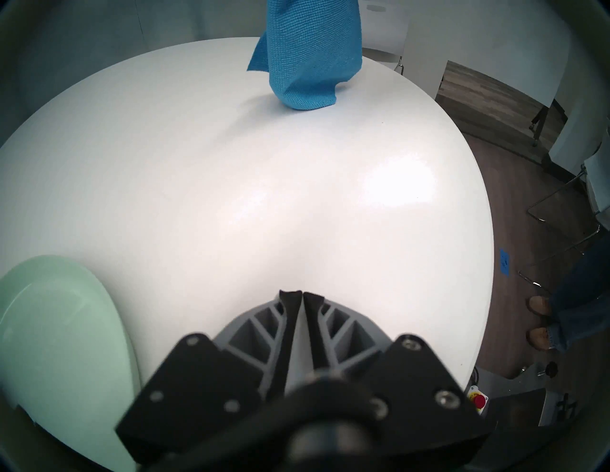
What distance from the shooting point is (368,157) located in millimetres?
203

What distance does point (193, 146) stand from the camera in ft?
0.705

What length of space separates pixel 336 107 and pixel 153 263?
0.248 meters

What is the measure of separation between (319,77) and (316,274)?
227mm

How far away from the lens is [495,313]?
0.838 m

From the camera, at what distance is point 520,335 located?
30.48 inches

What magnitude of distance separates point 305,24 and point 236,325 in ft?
0.816

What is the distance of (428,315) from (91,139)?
1.265ft

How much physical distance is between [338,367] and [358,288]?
0.069 meters

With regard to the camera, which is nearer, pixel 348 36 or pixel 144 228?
pixel 144 228

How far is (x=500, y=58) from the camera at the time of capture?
4.082 ft

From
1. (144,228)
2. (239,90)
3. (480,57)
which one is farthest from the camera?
(480,57)

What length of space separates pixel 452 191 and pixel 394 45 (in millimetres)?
1687

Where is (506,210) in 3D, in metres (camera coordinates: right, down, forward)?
(1.189, -0.142, 1.192)

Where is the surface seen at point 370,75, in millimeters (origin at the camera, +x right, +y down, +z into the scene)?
(107, -250, 338)

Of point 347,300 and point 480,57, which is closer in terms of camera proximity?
point 347,300

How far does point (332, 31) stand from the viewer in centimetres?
20.1

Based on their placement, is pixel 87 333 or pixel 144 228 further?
pixel 144 228

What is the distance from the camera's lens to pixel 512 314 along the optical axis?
829mm

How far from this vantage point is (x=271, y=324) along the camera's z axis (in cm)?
9.6

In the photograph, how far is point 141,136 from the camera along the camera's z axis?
230mm

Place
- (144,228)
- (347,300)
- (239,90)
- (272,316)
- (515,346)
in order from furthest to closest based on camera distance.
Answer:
(515,346) → (239,90) → (144,228) → (347,300) → (272,316)

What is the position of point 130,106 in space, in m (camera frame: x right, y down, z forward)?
(-0.246, -0.182, 0.284)
